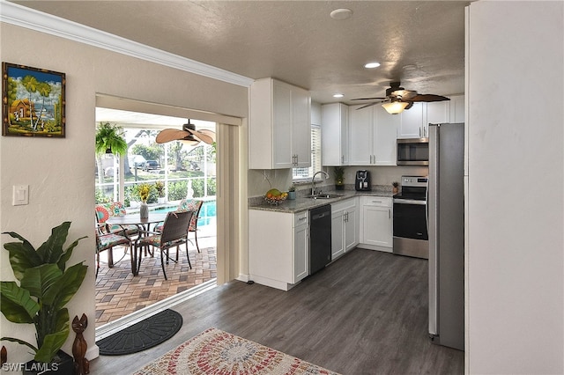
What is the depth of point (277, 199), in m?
4.37
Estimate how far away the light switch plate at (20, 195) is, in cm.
223.6
